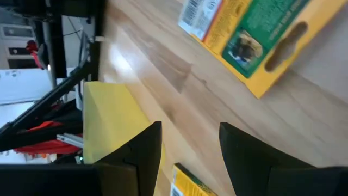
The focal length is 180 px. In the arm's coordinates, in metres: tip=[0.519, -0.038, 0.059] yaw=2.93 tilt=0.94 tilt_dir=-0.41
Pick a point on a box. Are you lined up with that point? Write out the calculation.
Box: at (255, 32)
Going straight down, the gripper lands at: (249, 111)
Error right in the image ~ 0.006 m
Error up in the image ~ 0.061 m
Image right, in the arm's axes = (cos(yaw), sin(yaw)) = (cos(2.93), sin(2.93)) = (-0.978, 0.210)
Image up, in the arm's axes = (-sin(yaw), cos(yaw)) = (-0.210, -0.978)
Move = error right * image right + error up * image up = 0.006 * (-0.978, 0.210) + 0.061 * (-0.210, -0.978) = (-0.019, -0.058) m
Target = tip + move = (0.519, -0.038) + (-0.019, -0.058) = (0.500, -0.096) m
Length of the move = sqrt((-0.019)**2 + (-0.058)**2) = 0.061 m
Lined up (within 0.02 m)? 0.061 >= 0.02, so no
